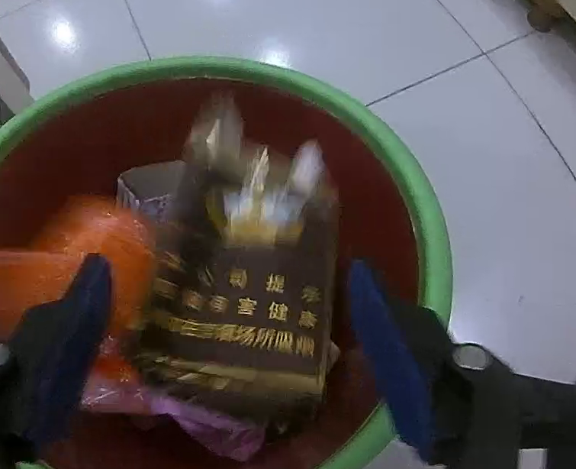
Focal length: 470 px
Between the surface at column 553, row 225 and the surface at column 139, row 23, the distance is 34.1 inches.
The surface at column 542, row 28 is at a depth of 32.7 inches.
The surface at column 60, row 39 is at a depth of 32.3 inches.
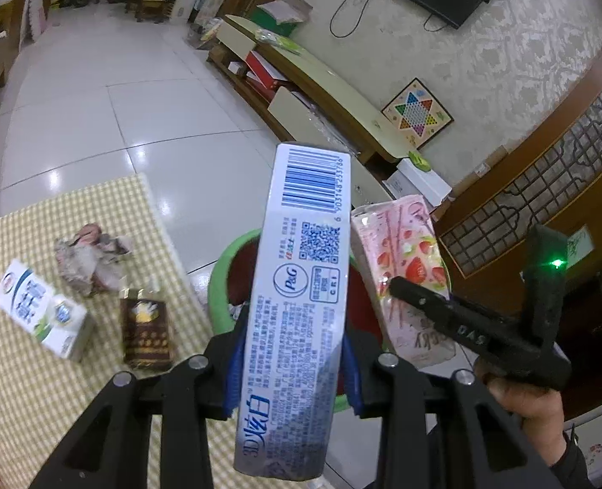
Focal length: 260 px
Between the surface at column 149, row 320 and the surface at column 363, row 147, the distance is 41.5 inches.
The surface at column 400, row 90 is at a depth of 45.8 inches.
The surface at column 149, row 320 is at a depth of 8.0 inches.
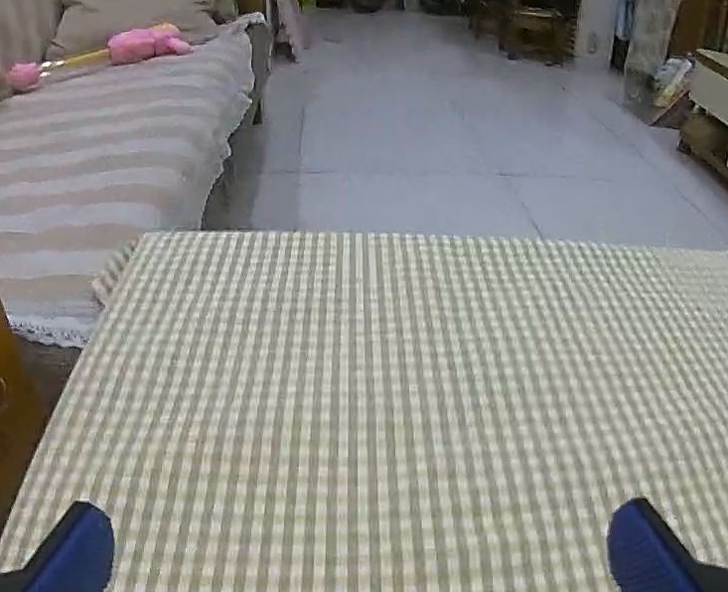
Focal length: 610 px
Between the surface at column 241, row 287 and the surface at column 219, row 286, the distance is 0.6 inches.
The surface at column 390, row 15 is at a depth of 160.0 inches.
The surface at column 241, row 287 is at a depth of 17.2 inches.
